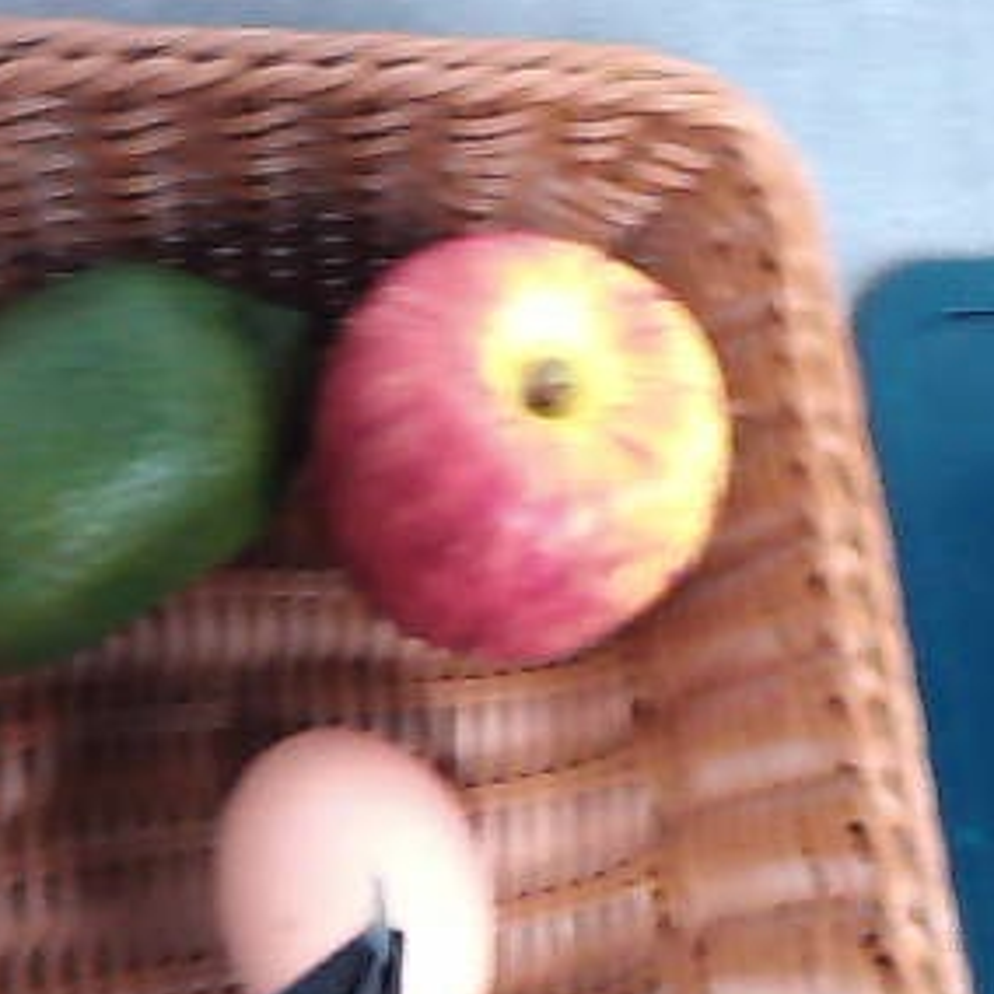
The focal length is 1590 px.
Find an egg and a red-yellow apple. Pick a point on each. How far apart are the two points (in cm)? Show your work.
Egg: at (344, 834), depth ≈ 26.1 cm
Red-yellow apple: at (523, 414), depth ≈ 25.5 cm
Offset across the image ≈ 7.5 cm
Depth offset = 26.1 - 25.5 = 0.6 cm
Straight-line distance = √(offset across the image² + depth offset²) = √(7.5² + 0.6²) = 7.5 cm
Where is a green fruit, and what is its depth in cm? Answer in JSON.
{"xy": [78, 453], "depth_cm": 24.5}
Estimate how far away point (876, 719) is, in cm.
28.3
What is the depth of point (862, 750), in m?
0.280
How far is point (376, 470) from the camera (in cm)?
25.3
